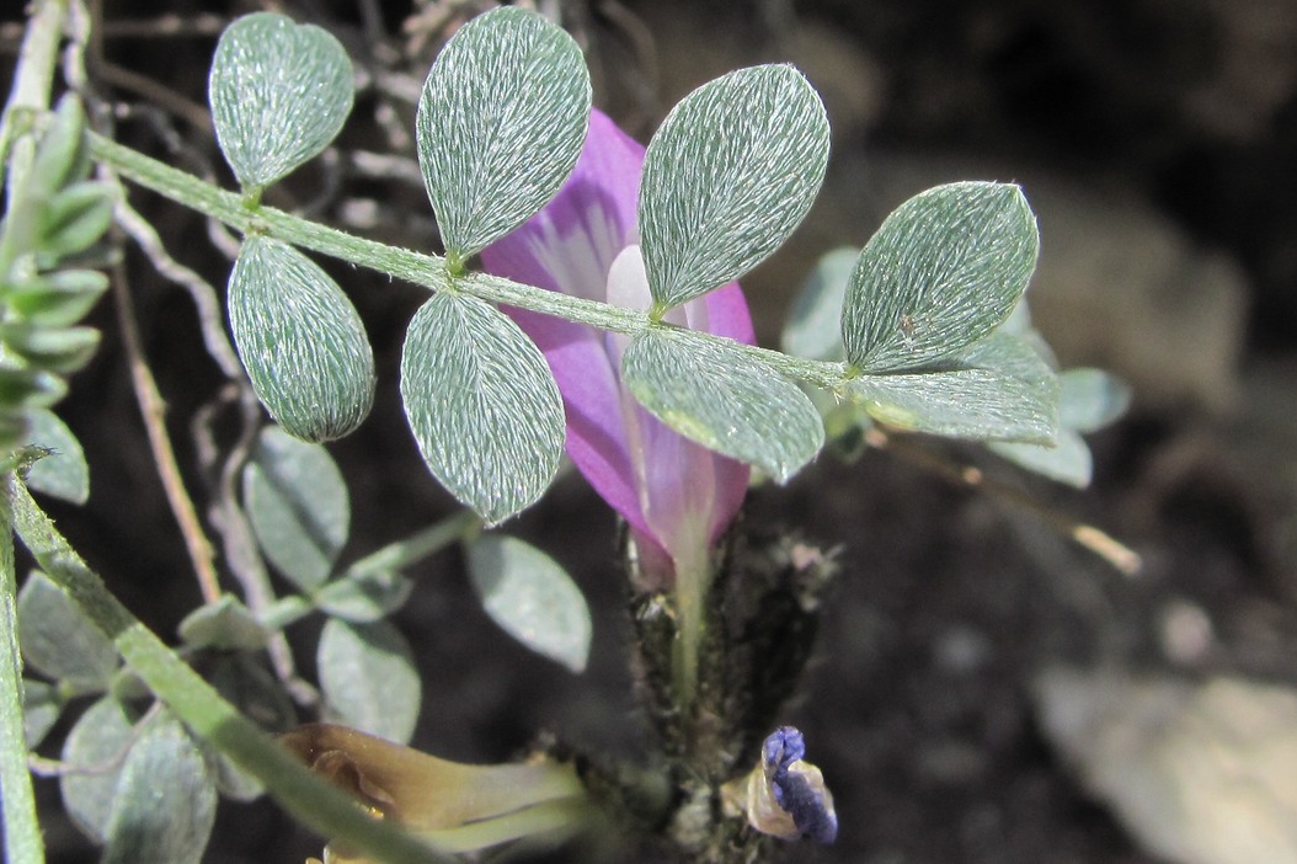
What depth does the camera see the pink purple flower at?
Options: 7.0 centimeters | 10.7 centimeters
10.7 centimeters
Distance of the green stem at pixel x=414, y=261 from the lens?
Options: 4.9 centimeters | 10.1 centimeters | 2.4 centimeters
10.1 centimeters
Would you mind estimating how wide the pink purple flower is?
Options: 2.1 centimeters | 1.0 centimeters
1.0 centimeters
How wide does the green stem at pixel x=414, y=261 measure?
0.1 centimeters
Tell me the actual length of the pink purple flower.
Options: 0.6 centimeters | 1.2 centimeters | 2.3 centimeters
2.3 centimeters
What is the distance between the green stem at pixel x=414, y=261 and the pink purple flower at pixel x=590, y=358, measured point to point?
1.1 centimeters
